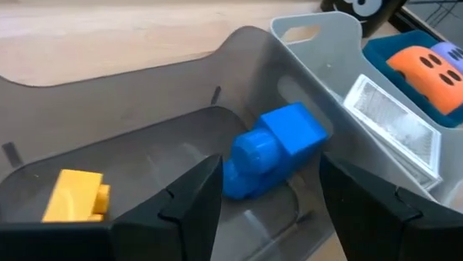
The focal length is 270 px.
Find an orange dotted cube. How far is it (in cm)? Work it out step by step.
Position in the image: (432, 76)
Opposite edges: (403, 49), (462, 103)
Span in pixels = √((462 − 403)² + (103 − 49)²) = 80 px
Actual span ≈ 7.9 cm
Depth = focal length × actual span / span in pixels = 270 × 7.9 / 80 = 26.7 cm
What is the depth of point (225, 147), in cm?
23.4
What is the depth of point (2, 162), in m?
0.159
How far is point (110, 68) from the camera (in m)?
0.240
